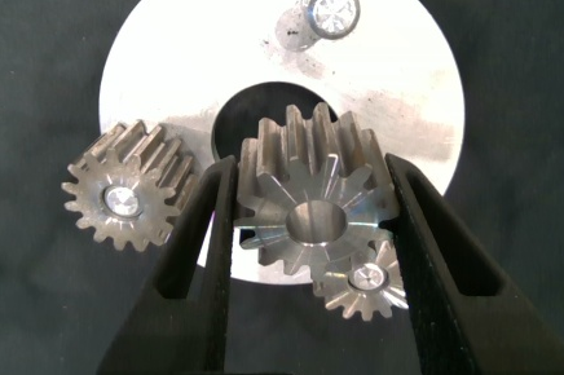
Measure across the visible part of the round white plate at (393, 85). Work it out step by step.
True span ≈ 12.3 cm
Edge pixels: (112, 48), (460, 79)
Span in pixels = sqrt((460 - 112)^2 + (79 - 48)^2) = 349 px
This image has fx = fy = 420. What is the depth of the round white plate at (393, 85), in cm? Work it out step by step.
Depth = focal length * true span / span in pixels = 420 * 12.3 / 349 = 14.8 cm
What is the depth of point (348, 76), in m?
0.148
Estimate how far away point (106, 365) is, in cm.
6.6
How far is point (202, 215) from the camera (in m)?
0.098
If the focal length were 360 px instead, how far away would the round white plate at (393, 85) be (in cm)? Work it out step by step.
Depth = focal length * true span / span in pixels = 360 * 12.3 / 349 = 12.7 cm
